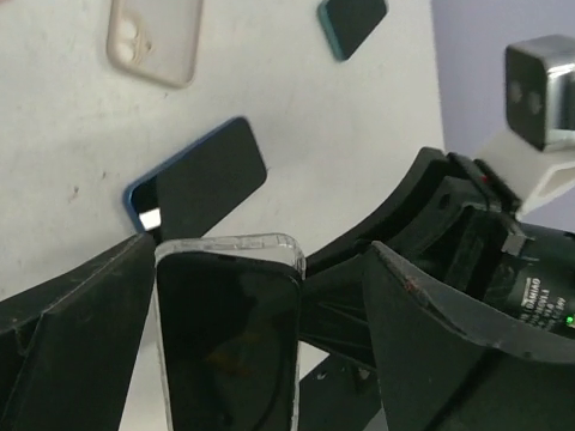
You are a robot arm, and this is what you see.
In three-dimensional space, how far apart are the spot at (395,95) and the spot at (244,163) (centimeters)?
31.6cm
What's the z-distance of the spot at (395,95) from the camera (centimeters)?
65.4cm
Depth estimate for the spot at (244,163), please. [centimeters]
43.2cm
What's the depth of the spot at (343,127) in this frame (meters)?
0.562m
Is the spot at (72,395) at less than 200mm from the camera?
yes
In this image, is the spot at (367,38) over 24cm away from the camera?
yes
